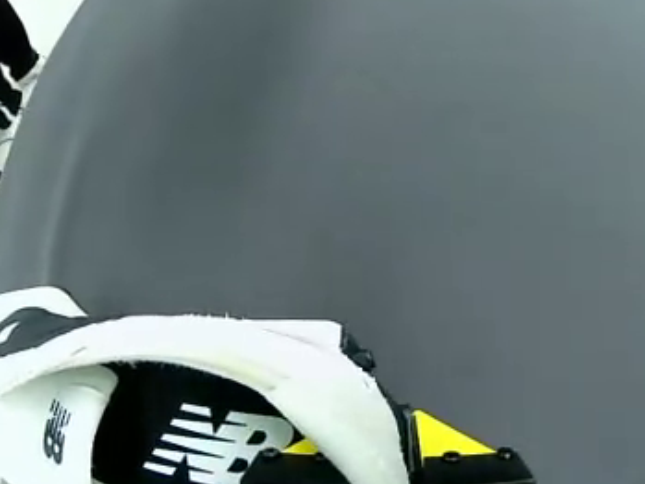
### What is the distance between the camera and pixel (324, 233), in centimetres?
24.5

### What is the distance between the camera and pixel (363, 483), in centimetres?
7.3

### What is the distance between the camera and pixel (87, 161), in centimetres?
28.9

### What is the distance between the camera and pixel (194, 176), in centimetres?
26.7

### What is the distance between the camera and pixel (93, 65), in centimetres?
31.3

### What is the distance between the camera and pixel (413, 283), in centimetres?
23.2

